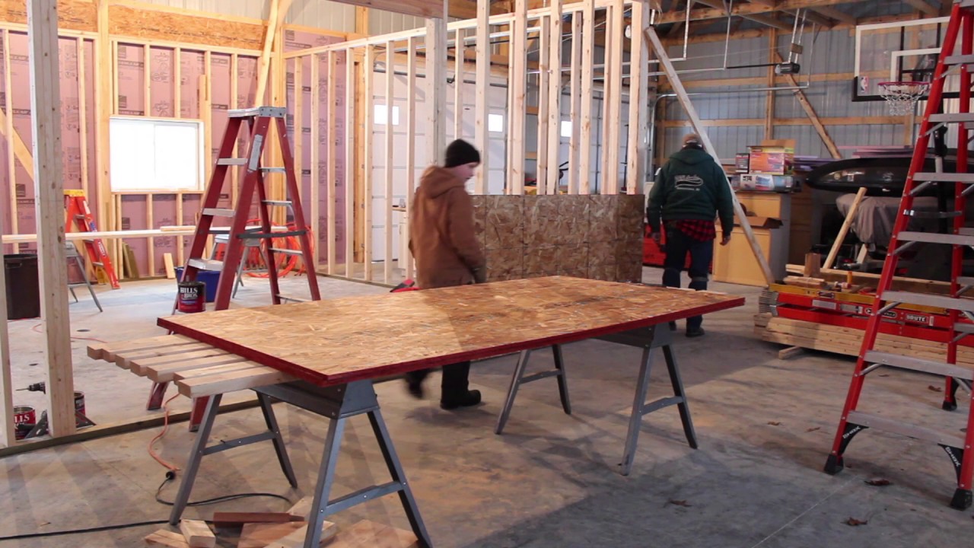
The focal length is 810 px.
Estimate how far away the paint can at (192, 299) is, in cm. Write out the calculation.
Endpoints: (190, 281), (190, 313)
True size ≈ 18.7 cm
Size in the image = 313 − 281 = 32 px
Distance = focal length × true size / size in the image = 810 × 18.7 / 32 = 473.3 cm
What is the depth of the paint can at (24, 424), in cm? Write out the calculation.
Endpoints: (21, 405), (23, 439)
True size ≈ 17.0 cm
Size in the image = √((23 − 21)² + (439 − 405)²) = 34 px
Distance = focal length × true size / size in the image = 810 × 17.0 / 34 = 405.0 cm
